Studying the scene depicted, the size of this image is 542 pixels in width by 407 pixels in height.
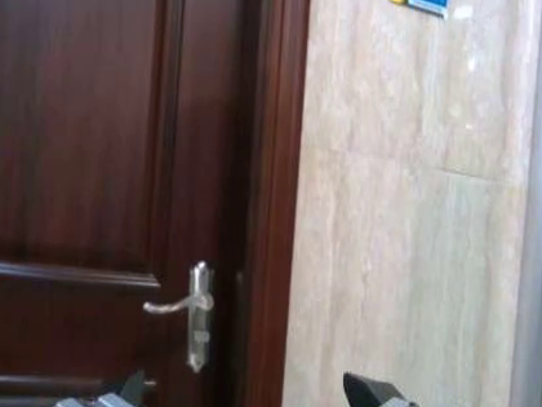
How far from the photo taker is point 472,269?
0.816m

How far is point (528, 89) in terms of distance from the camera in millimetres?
875

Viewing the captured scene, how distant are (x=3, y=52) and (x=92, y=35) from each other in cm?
13.6

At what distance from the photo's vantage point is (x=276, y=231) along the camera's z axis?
2.150 feet

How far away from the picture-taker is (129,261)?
67.9 centimetres

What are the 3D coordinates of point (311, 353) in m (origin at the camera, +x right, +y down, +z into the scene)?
(0.066, 0.185, 0.691)

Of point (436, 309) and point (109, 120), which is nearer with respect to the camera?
point (109, 120)

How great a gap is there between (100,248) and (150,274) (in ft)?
0.290

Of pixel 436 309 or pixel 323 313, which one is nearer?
pixel 323 313

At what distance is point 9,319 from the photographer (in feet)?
1.988

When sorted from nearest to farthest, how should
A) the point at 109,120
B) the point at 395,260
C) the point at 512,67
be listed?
the point at 109,120, the point at 395,260, the point at 512,67

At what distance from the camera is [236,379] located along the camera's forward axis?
0.661 meters

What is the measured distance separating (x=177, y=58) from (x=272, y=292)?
1.111 feet

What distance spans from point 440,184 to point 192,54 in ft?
1.550

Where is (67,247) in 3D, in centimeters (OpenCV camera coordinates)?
(-32.8, 5.2, 64.4)

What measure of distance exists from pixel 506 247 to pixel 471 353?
0.547 feet

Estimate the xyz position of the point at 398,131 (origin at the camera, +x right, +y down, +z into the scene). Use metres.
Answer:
(0.217, -0.092, 0.765)

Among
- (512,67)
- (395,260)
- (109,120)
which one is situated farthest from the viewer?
(512,67)

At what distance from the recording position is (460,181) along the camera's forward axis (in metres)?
0.811

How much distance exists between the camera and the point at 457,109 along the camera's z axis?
813mm

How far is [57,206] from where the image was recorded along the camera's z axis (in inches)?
25.23

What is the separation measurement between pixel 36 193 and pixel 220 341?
0.351m
